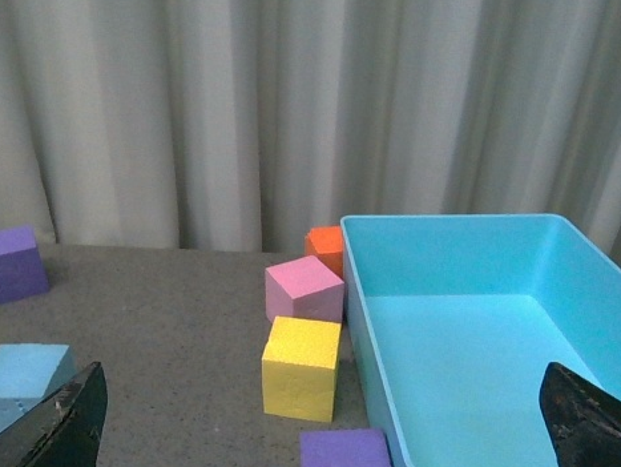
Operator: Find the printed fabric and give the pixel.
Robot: Not visible
Operator: how far is it the surface at (599, 123) to the surface at (68, 133)
Answer in cm. No need to be exact. Don't use digits.
Robot: Sixty-five centimetres
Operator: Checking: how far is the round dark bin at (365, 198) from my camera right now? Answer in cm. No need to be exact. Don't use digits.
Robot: No round dark bin visible
